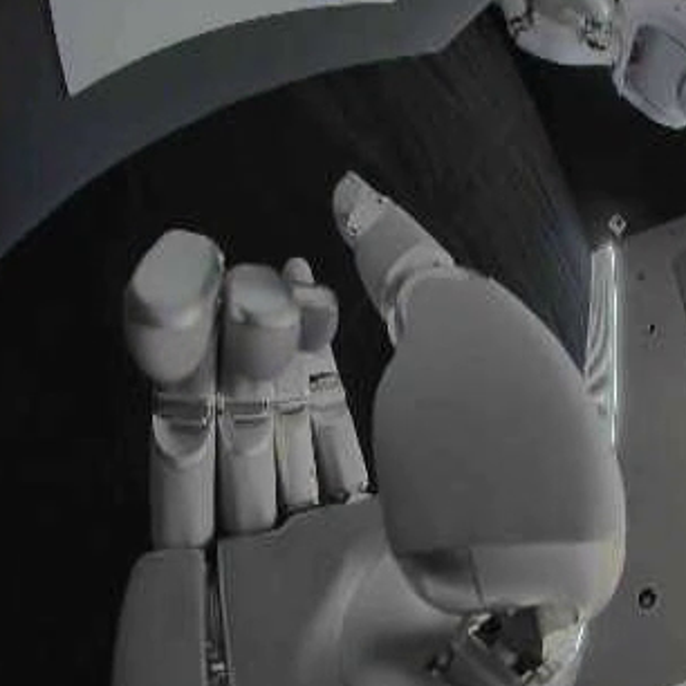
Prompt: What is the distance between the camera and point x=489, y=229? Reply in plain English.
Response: Depth: 119.5 cm.

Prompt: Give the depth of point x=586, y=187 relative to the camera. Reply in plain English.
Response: Roughly 198.5 cm from the viewpoint.

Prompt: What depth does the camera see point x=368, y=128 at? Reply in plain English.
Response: Looks like 89.1 cm.

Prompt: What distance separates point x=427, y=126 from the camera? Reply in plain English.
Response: Looks like 104.8 cm.

